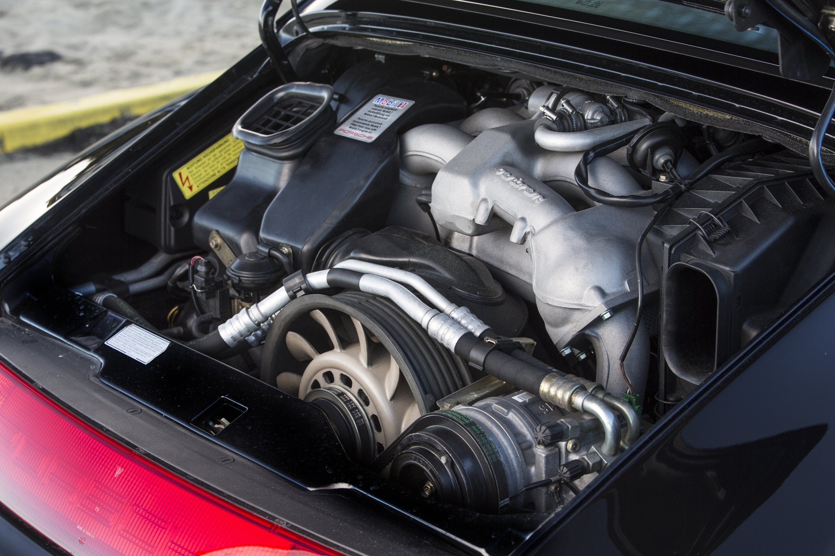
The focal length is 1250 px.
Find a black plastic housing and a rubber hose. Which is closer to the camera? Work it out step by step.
Black plastic housing: pixel (350, 177), depth ≈ 197.2 cm
Rubber hose: pixel (514, 371), depth ≈ 155.2 cm
Comparison: 155.2 < 197.2
Answer: rubber hose
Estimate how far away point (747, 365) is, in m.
1.43
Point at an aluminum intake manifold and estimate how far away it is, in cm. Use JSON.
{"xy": [546, 229], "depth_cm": 172.7}
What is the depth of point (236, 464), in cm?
151.9
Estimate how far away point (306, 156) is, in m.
2.04
